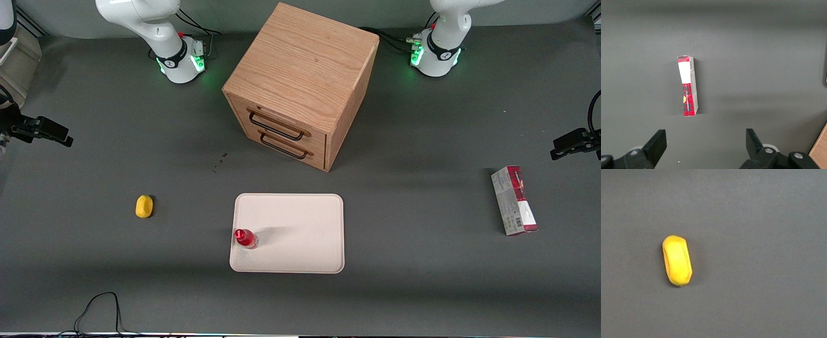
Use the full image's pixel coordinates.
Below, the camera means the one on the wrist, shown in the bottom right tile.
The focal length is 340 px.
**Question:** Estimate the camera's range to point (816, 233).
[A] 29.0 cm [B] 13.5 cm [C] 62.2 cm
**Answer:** C

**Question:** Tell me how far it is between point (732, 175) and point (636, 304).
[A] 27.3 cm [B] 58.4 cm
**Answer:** A

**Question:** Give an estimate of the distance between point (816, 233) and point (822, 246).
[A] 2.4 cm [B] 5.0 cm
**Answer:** A

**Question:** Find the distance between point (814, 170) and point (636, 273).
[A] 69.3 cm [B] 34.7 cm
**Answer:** B

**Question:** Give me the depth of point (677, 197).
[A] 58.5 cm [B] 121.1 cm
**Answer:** A

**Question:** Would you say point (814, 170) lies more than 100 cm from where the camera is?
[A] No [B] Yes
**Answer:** A

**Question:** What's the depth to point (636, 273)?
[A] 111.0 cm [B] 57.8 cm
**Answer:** B

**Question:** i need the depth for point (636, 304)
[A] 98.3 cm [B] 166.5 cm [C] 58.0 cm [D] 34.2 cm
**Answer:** C

